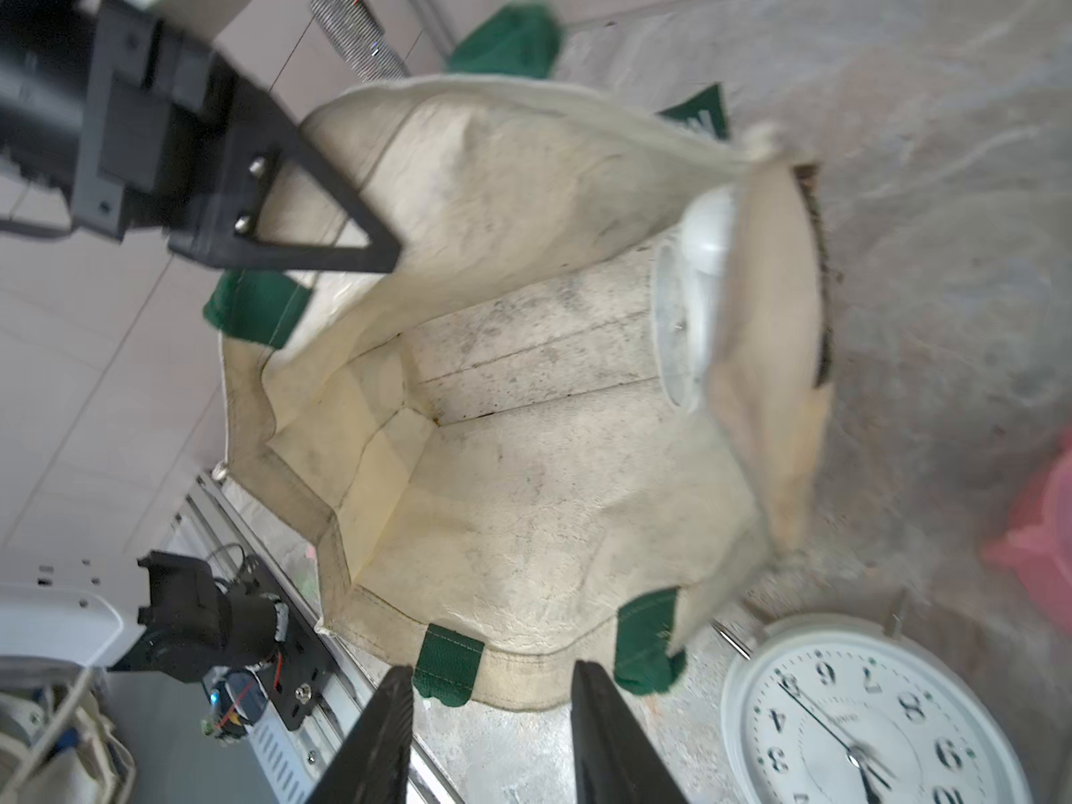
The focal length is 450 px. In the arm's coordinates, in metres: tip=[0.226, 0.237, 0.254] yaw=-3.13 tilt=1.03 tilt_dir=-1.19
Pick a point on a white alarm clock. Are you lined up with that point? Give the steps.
White alarm clock: at (851, 721)
Where the gripper would land if it went straight down: (653, 673)
Gap right in the image: about 0.069 m
Gap up in the image: about -0.019 m
Image right, in the arm's axes = (cos(yaw), sin(yaw)) = (cos(-3.13), sin(-3.13)) = (-1.000, -0.012)
Image up, in the arm's axes = (-sin(yaw), cos(yaw)) = (0.012, -1.000)
Move = gap right * image right + gap up * image up = 0.069 * (-1.000, -0.012) + (-0.019) * (0.012, -1.000) = (-0.069, 0.018) m
New position = tip + move = (0.226, 0.237) + (-0.069, 0.018) = (0.157, 0.255) m
Distance to move = sqrt((-0.069)^2 + 0.018^2) = 0.071 m
Lined up (within 0.02 m)? 0.071 >= 0.02, so no
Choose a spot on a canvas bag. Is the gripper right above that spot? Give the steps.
Canvas bag: at (534, 520)
Where the gripper would land if it went straight down: (653, 673)
Gap right in the image: about -0.106 m
Gap up in the image: about 0.099 m
Image right, in the arm's axes = (cos(yaw), sin(yaw)) = (cos(-3.13), sin(-3.13)) = (-1.000, -0.012)
Image up, in the arm's axes = (-sin(yaw), cos(yaw)) = (0.012, -1.000)
Move = gap right * image right + gap up * image up = -0.106 * (-1.000, -0.012) + 0.099 * (0.012, -1.000) = (0.107, -0.098) m
New position = tip + move = (0.226, 0.237) + (0.107, -0.098) = (0.333, 0.139) m
Distance to move = sqrt(0.107^2 + (-0.098)^2) = 0.145 m
Lined up (within 0.02 m)? 0.145 >= 0.02, so no
